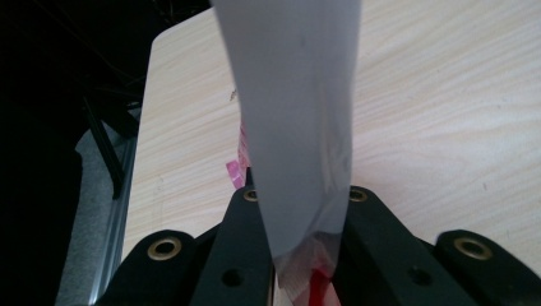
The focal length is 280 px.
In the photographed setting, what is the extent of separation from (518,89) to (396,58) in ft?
0.279

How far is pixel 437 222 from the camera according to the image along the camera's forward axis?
0.494 ft

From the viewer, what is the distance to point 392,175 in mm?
174

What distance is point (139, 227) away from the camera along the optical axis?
221mm

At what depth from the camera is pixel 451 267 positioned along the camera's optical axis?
56 millimetres

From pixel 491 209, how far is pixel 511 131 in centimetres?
5.4

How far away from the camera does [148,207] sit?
0.229 m

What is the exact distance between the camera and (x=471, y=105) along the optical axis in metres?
0.182

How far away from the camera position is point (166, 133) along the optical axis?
0.906 feet

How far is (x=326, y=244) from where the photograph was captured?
0.062m

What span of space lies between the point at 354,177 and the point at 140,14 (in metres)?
1.377

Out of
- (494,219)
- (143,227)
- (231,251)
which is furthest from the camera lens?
(143,227)

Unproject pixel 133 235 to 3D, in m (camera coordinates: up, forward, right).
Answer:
(-0.065, 0.219, -0.109)

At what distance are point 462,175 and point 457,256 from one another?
127 millimetres

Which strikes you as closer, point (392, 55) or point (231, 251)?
point (231, 251)

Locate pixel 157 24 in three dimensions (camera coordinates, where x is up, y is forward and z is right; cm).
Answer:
(60.0, 128.5, -52.8)

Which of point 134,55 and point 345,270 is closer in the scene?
point 345,270

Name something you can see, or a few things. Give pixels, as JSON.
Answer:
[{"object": "pouch", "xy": [294, 96]}]
